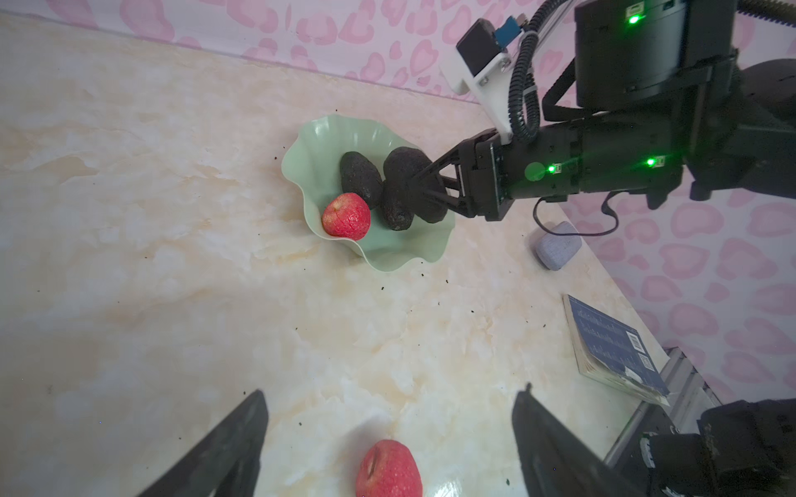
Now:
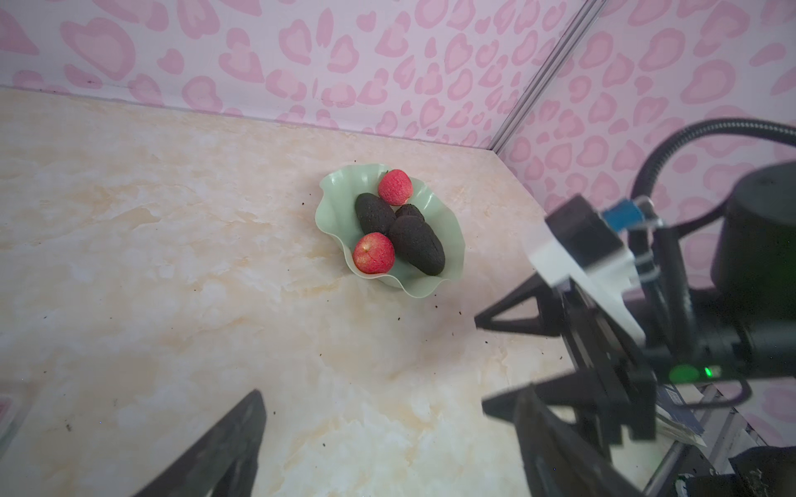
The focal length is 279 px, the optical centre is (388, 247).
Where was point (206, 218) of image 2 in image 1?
[158, 171]
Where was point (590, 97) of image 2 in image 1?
hidden
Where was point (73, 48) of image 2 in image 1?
out of view
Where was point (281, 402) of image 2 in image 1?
[252, 381]
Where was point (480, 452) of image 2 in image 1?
[462, 421]
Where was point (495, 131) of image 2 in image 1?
hidden
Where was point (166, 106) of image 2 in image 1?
[100, 28]
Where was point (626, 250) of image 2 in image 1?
moved
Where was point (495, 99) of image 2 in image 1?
hidden
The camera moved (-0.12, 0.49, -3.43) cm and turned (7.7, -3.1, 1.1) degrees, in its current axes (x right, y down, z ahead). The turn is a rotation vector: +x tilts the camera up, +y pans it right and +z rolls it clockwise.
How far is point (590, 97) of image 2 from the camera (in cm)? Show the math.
Same point in image 1: hidden, so can't triangulate
Depth ≈ 69.4 cm
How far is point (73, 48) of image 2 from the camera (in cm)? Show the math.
Same point in image 1: out of view, so can't triangulate
Depth ≈ 38.0 cm
